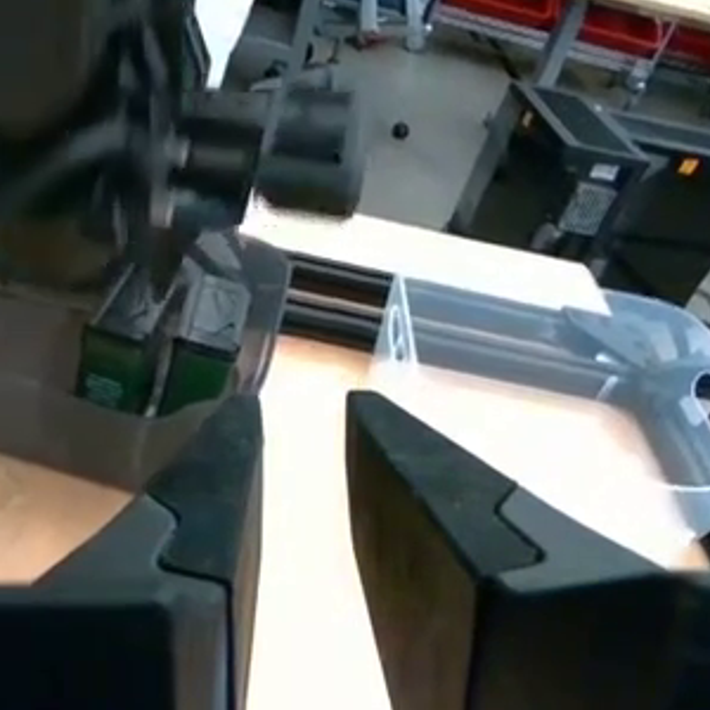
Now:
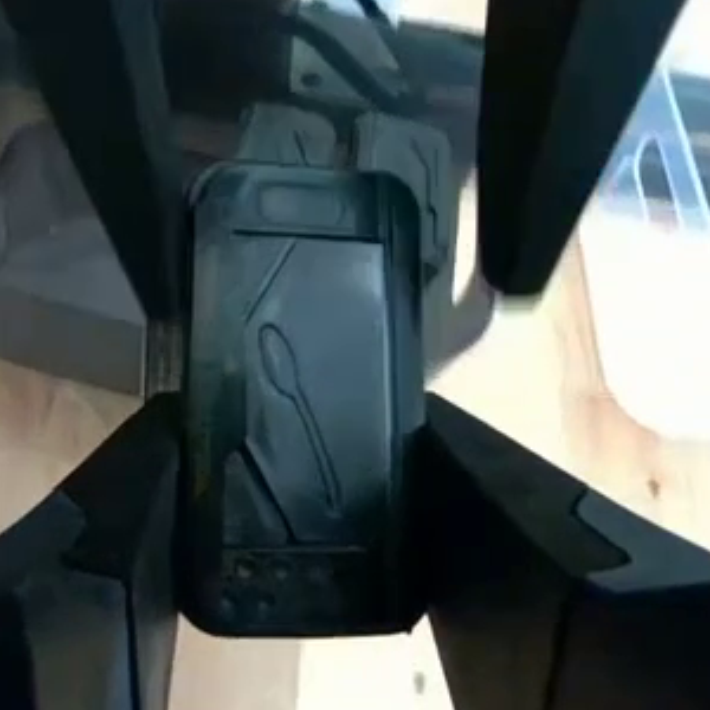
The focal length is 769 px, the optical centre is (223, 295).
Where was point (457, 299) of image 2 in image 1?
[247, 382]
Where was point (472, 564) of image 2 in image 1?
on the gripper
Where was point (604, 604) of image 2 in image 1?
on the gripper
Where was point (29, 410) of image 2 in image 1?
out of view
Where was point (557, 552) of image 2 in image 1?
on the gripper
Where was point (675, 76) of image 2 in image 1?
[436, 286]
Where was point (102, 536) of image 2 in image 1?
on the gripper
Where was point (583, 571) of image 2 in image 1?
on the gripper
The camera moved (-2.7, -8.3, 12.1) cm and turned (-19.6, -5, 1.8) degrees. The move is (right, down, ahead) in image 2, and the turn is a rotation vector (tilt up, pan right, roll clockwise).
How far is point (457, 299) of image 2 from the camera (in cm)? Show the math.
Same point in image 1: (247, 382)
Lens distortion: small
With the camera's turn undone = (247, 382) rotated by (19.6, 5, -1.8) degrees = (315, 113)
Shift in y = 113 - 299 = -186 px
Pixels from centre = 113 - 295 = -182 px
Depth = (focal length × move down - pixels from centre × move ahead) / shift = (769 × (-8.3) - (-182) × 12.1) / (-186) = (-6382.7 - (-2202.2)) / (-186) = -4180.5 / (-186) = 22.5 cm
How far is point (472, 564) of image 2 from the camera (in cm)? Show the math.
Same point in image 1: it moves with the camera, so can't triangulate
Estimated depth ≈ 8.0 cm
